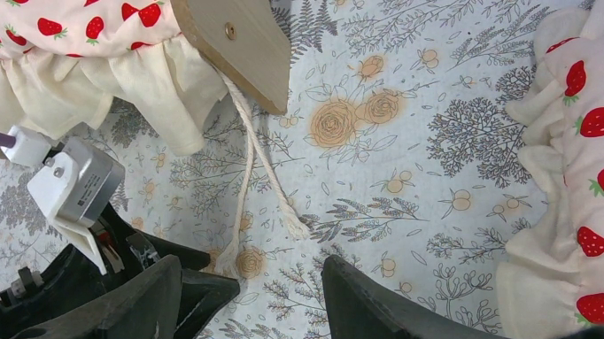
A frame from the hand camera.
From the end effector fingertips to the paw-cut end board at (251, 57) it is 207 mm.
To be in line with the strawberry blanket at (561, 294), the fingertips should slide 169 mm to the right.
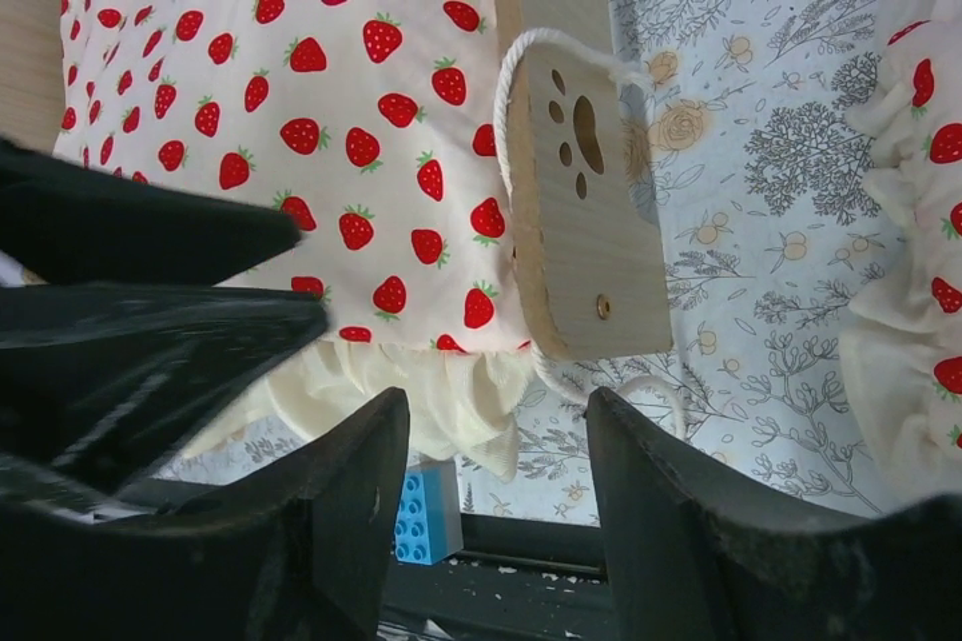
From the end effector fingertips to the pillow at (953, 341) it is 209 mm.
